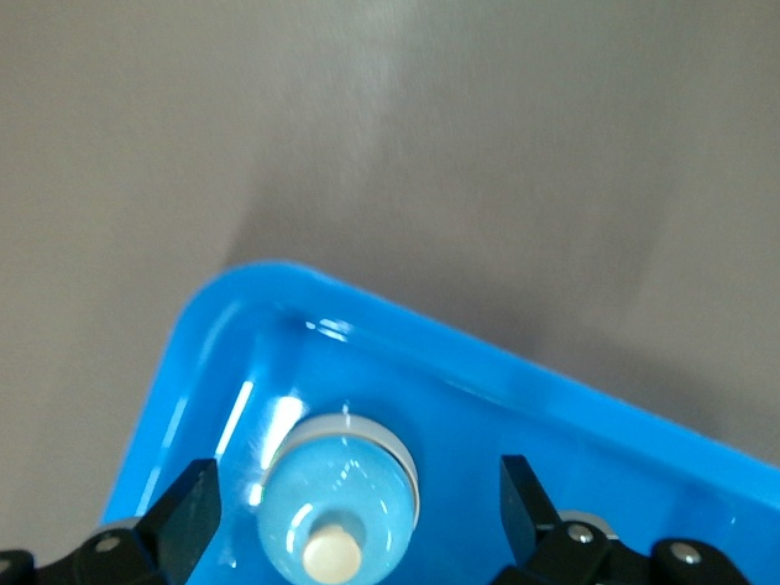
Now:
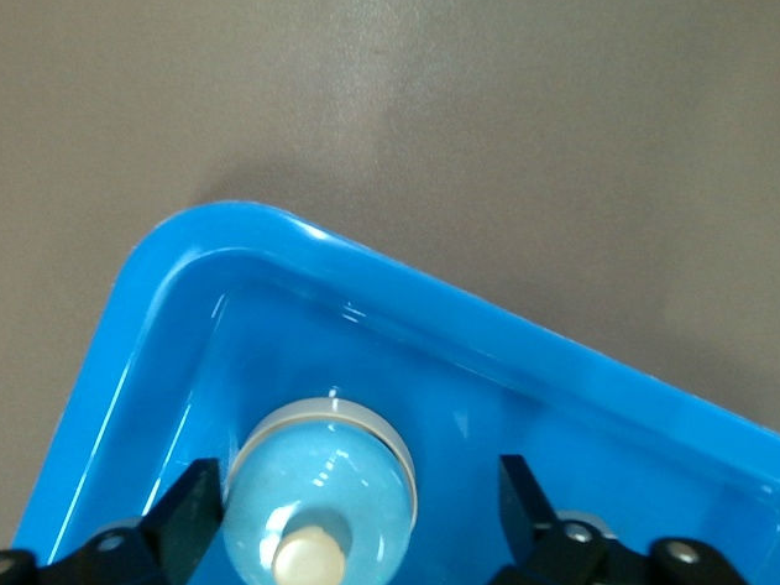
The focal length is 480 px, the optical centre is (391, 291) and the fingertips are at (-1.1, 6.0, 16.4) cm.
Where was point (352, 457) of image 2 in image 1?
[363, 466]
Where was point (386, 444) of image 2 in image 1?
[391, 453]
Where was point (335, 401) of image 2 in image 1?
[348, 418]
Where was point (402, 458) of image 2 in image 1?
[405, 463]
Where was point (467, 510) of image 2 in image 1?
[464, 504]
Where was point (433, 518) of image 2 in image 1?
[433, 512]
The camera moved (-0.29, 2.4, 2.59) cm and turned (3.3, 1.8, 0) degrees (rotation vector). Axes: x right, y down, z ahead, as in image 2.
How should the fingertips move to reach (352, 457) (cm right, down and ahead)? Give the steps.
Match in image 1: (363, 466)
Lens distortion: small
With the camera's turn undone = (363, 466) rotated by (-3.3, -1.8, 0) degrees = (347, 498)
Shift in y = 498 − 457 = 41 px
Pixels from centre = 498 − 291 = 207 px
Depth = (focal length × move down − pixels from centre × move ahead) / shift = (480 × 2.4 − 207 × 2.59) / 41 = (1152 − 536.13) / 41 = 615.87 / 41 = 15.0 cm
Right of the camera = (x − centre x) × depth / focal length = (352 − 391) × 15.0 / 480 = -1.2 cm
Down from the camera = (y − centre y) × depth / focal length = (457 − 291) × 15.0 / 480 = 5.2 cm
From the fingertips = (right, down, depth) − fingertips = (-1.2, 5.2, 15.0) − (-1.1, 6.0, 16.4) = (-0.1, -0.8, -1.4) cm
Between the fingers? yes
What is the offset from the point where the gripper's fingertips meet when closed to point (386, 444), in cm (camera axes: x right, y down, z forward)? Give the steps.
Match in image 1: (391, 453)
Lens distortion: small
With the camera's turn undone = (391, 453) rotated by (-3.3, -1.8, 0) degrees = (376, 485)
Shift in y = 485 − 444 = 41 px
Pixels from centre = 485 − 291 = 194 px
Depth = (focal length × move down − pixels from centre × move ahead) / shift = (480 × 2.4 − 194 × 2.59) / 41 = (1152 − 502.46) / 41 = 649.54 / 41 = 15.8 cm
Right of the camera = (x − centre x) × depth / focal length = (386 − 391) × 15.8 / 480 = -0.2 cm
Down from the camera = (y − centre y) × depth / focal length = (444 − 291) × 15.8 / 480 = 5.0 cm
From the fingertips = (right, down, depth) − fingertips = (-0.2, 5.0, 15.8) − (-1.1, 6.0, 16.4) = (0.9, -1.0, -0.6) cm
Between the fingers? yes
